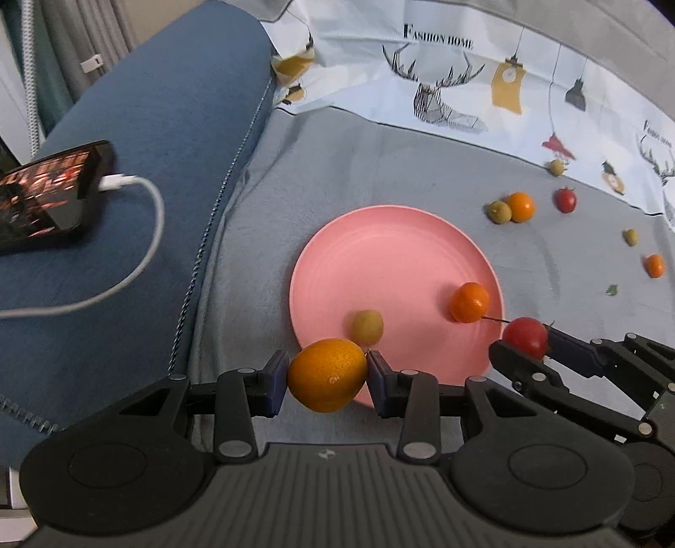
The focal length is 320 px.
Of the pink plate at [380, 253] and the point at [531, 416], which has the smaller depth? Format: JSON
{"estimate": "point at [531, 416]"}
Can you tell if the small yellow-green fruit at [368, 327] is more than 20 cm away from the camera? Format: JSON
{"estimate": true}
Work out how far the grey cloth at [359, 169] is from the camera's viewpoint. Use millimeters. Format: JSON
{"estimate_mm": 363}
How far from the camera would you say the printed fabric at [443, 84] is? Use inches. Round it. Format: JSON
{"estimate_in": 17}
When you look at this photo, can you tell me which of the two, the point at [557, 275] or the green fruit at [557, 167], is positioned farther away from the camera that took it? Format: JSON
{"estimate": "green fruit at [557, 167]"}
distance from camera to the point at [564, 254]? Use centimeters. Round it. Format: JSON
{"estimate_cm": 33}
